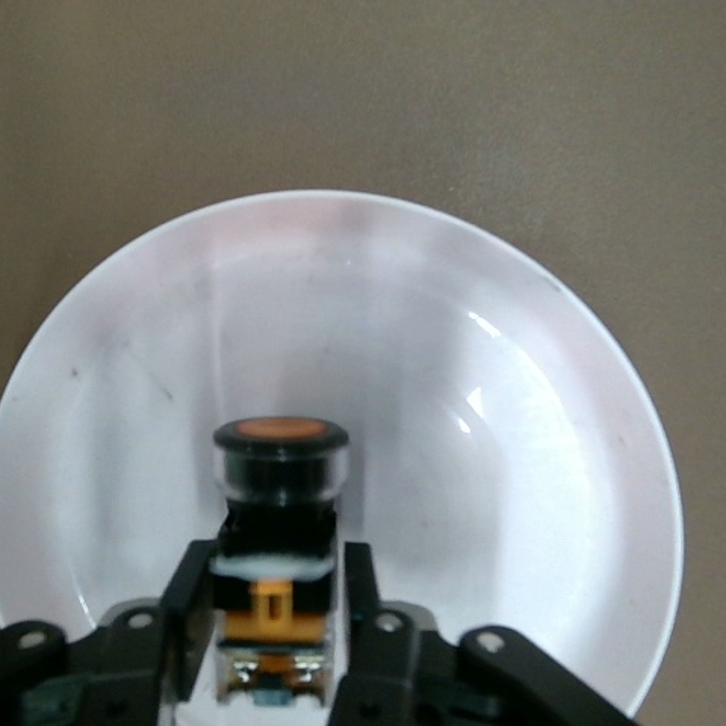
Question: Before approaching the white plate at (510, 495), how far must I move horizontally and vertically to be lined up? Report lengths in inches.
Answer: Right by 2.4 inches and up by 1.0 inches

